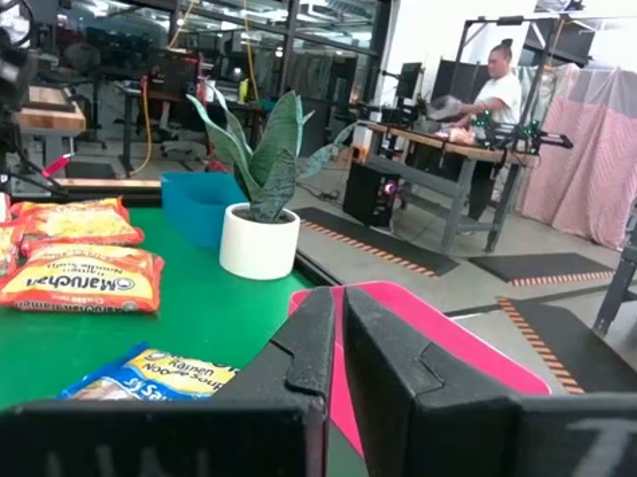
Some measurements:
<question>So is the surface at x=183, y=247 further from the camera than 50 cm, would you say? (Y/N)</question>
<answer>Y</answer>
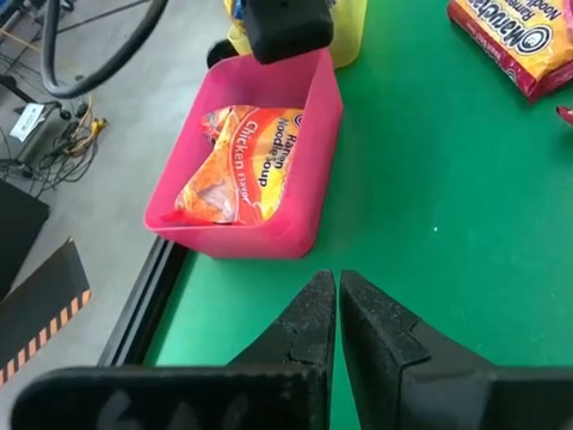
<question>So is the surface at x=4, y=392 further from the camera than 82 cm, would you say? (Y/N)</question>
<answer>Y</answer>
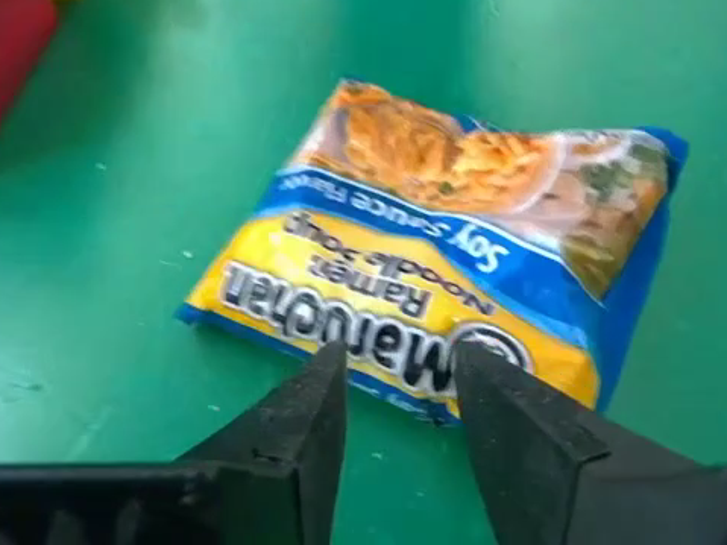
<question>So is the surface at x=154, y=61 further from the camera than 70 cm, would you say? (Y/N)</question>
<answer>N</answer>
